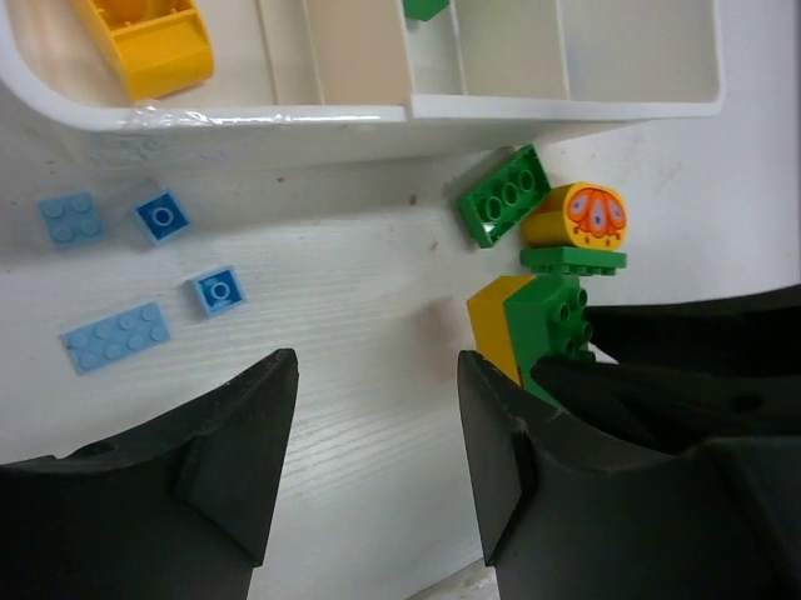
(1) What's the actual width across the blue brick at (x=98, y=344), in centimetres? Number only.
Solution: 1.5
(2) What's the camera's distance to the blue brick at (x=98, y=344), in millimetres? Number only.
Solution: 170
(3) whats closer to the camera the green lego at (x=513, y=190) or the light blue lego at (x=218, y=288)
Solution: light blue lego
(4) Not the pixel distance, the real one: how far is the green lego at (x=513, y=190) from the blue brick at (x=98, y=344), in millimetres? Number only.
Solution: 216
